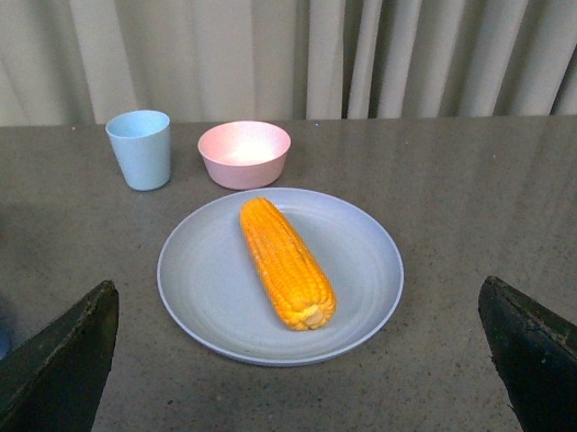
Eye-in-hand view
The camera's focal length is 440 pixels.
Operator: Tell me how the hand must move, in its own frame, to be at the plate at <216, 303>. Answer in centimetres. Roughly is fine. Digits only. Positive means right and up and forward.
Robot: (-5, -21, 21)
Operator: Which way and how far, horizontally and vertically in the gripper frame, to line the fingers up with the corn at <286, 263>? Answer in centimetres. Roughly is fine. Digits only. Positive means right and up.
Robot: (1, -17)
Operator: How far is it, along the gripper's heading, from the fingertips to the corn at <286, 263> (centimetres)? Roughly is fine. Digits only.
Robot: 21
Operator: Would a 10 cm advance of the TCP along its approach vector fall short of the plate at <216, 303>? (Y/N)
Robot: Y.
